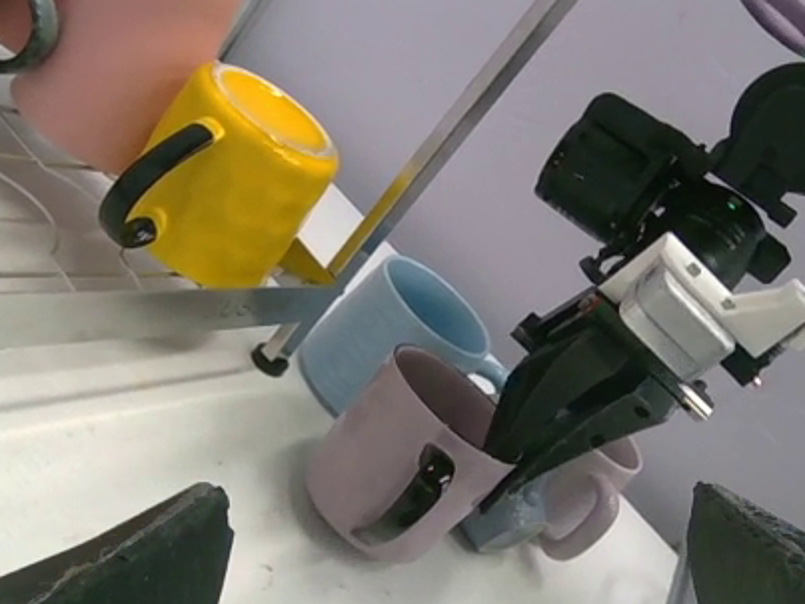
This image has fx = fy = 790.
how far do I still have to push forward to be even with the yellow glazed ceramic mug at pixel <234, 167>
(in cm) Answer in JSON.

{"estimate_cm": 23.8}

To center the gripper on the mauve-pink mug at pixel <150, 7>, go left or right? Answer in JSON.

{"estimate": "left"}

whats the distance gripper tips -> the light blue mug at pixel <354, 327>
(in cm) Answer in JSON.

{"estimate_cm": 35.4}

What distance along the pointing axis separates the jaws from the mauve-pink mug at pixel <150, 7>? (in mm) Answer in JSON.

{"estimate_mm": 305}

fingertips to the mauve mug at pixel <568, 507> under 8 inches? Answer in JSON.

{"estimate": false}

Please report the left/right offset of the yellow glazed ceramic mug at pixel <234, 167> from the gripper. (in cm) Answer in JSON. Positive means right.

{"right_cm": -11.0}

